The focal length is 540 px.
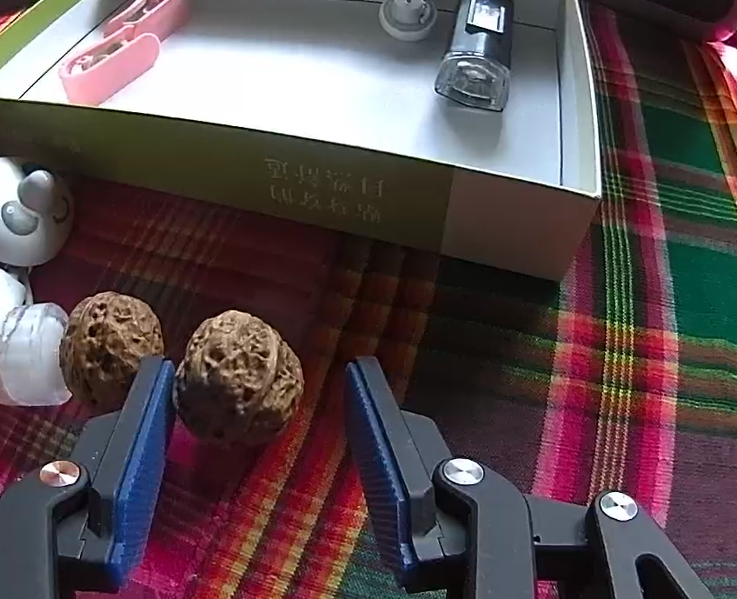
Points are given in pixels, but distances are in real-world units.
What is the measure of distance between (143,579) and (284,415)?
5.2 cm

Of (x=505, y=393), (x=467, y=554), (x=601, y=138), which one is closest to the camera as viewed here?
(x=467, y=554)

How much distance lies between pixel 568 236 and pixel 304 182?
0.07m

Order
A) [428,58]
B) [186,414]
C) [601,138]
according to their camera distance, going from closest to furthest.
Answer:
[186,414] < [601,138] < [428,58]

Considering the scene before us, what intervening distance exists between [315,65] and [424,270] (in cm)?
10.8

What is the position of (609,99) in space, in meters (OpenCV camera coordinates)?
(0.105, -0.078, 0.198)

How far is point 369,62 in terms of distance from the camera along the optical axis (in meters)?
0.20

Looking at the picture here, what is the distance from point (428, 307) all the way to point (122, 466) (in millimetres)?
92

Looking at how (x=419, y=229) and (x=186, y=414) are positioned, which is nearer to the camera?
(x=186, y=414)

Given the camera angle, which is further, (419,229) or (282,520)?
(419,229)

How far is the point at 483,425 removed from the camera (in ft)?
0.42

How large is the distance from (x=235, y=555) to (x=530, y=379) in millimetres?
83

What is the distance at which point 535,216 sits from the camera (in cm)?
13.0

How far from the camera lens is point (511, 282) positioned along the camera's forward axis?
150 millimetres

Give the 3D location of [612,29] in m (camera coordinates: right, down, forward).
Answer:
(0.133, -0.130, 0.230)

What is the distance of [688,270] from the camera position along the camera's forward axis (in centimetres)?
15.2

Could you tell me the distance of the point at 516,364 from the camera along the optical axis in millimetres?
137

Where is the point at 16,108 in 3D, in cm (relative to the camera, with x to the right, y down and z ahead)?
(-12.0, -6.5, 14.8)

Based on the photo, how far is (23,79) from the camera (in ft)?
0.65

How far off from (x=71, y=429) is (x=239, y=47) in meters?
0.18

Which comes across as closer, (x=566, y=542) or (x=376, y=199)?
(x=566, y=542)

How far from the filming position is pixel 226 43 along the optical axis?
0.22 metres

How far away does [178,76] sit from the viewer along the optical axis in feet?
0.67
